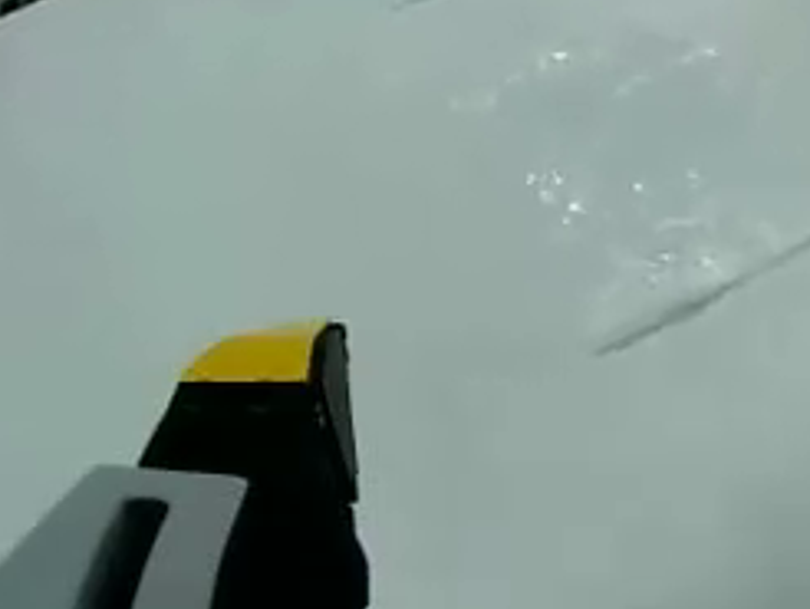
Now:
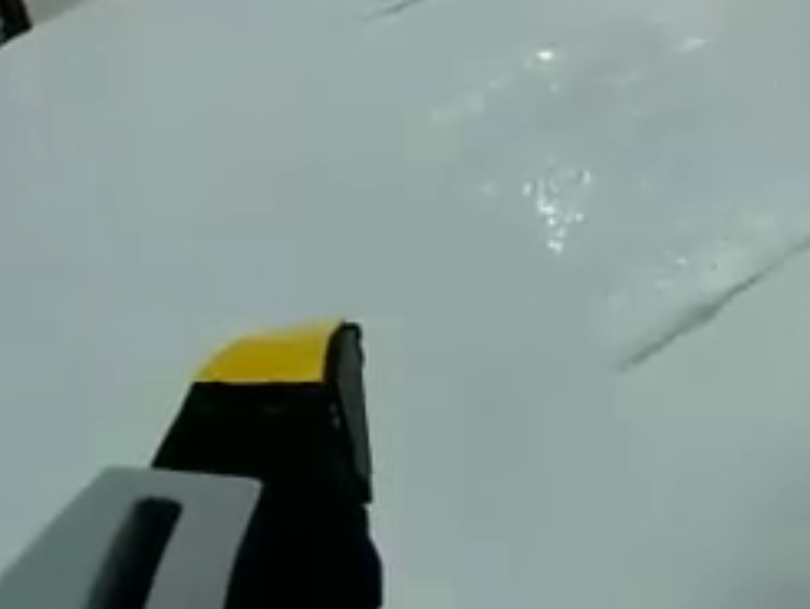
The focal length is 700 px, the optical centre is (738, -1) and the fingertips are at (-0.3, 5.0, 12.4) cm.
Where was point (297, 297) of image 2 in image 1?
[298, 283]
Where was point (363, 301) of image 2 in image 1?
[366, 282]
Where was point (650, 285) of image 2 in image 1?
[643, 278]
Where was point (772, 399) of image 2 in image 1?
[750, 395]
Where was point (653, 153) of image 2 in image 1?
[661, 153]
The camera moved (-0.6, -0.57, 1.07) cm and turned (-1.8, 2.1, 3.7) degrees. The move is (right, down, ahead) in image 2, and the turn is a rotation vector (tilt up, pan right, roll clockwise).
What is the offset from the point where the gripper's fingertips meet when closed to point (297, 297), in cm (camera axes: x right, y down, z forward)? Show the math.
In image 1: (298, 283)
Lens distortion: too large to triangulate
Depth ≈ 25.9 cm
Right of the camera ≈ -20.7 cm
Down from the camera ≈ 14.1 cm
Offset = (right, down, depth) − fingertips = (-20.7, 14.1, 25.9) − (-0.3, 5.0, 12.4) = (-20.4, 9.1, 13.5) cm
Is that point where the fingertips would close? no
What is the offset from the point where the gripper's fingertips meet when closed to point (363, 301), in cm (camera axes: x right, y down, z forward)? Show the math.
In image 1: (366, 282)
Lens distortion: too large to triangulate
Depth ≈ 26.0 cm
Right of the camera ≈ -16.8 cm
Down from the camera ≈ 13.6 cm
Offset = (right, down, depth) − fingertips = (-16.8, 13.6, 26.0) − (-0.3, 5.0, 12.4) = (-16.5, 8.6, 13.6) cm
Is that point where the fingertips would close? no
